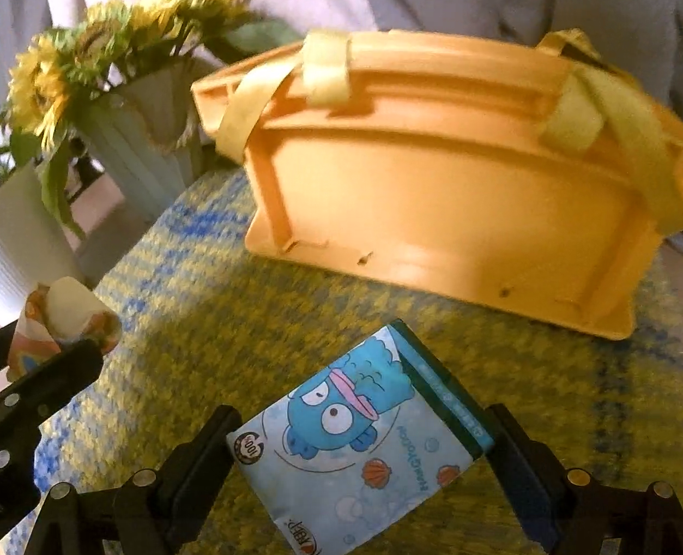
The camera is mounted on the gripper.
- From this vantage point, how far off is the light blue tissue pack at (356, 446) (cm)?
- From the lens, the light blue tissue pack at (356, 446) is about 8.3 centimetres away.
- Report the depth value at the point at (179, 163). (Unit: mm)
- The camera sees the point at (179, 163) at a depth of 314 millimetres.
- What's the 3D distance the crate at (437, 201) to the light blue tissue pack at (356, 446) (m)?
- Going straight from the crate at (437, 201) to the light blue tissue pack at (356, 446) covers 0.134 metres.
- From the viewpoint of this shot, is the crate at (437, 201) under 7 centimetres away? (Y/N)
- N
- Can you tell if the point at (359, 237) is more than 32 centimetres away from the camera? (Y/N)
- N
